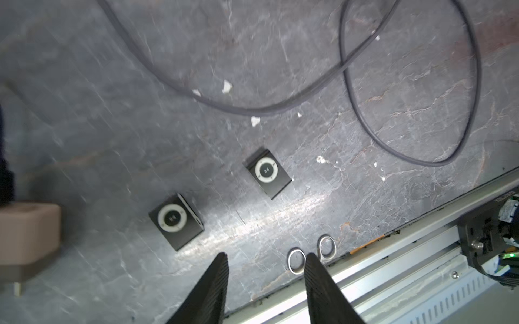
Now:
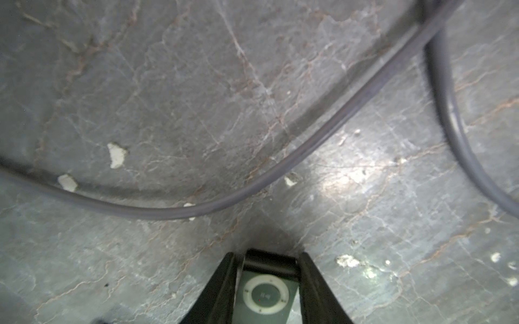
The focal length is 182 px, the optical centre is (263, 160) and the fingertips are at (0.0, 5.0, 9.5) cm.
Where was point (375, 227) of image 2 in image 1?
[331, 142]
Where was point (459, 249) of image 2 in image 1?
[362, 158]
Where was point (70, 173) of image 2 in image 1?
[199, 89]
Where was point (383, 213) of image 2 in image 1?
[334, 136]
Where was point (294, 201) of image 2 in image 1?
[300, 124]
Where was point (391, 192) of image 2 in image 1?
[336, 126]
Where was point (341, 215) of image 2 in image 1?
[318, 134]
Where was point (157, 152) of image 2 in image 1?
[246, 89]
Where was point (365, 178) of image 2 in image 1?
[327, 118]
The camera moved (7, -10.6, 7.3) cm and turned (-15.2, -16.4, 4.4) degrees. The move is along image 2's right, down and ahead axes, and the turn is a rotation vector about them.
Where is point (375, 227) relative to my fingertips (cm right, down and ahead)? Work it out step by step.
Same point in image 1: (331, 142)
Lens distortion: small
Corrected for the turn = (331, 142) rotated by (15.2, 16.4, -4.4) degrees = (404, 73)
Shift in y = 73 − 227 = -154 px
Pixels from centre = 73 − 160 = -87 px
Depth = (focal length × move down − pixels from centre × move ahead) / shift = (182 × (-10.6) − (-87) × 7.3) / (-154) = (-1929.2 − (-635.1)) / (-154) = -1294.1 / (-154) = 8.4 cm
Right of the camera = (x − centre x) × depth / focal length = (375 − 263) × 8.4 / 182 = 5.2 cm
Down from the camera = (y − centre y) × depth / focal length = (227 − 160) × 8.4 / 182 = 3.1 cm
From the fingertips = (right, down, depth) − fingertips = (5.2, 3.1, 8.4) − (0.0, 5.0, 9.5) = (5.2, -1.9, -1.1) cm
Would the fingertips close on that exact spot? no
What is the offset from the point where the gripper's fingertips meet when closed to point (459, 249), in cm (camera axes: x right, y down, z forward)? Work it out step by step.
Same point in image 1: (362, 158)
Lens distortion: small
Corrected for the turn = (362, 158) rotated by (15.2, 16.4, -4.4) degrees = (450, 89)
Shift in y = 89 − 249 = -160 px
Pixels from centre = 89 − 160 = -71 px
Depth = (focal length × move down − pixels from centre × move ahead) / shift = (182 × (-10.6) − (-71) × 7.3) / (-160) = (-1929.2 − (-518.3)) / (-160) = -1410.9 / (-160) = 8.8 cm
Right of the camera ≈ 9.5 cm
Down from the camera ≈ 4.1 cm
From the fingertips = (right, down, depth) − fingertips = (9.5, 4.1, 8.8) − (0.0, 5.0, 9.5) = (9.5, -0.9, -0.7) cm
Would the fingertips close on that exact spot? no
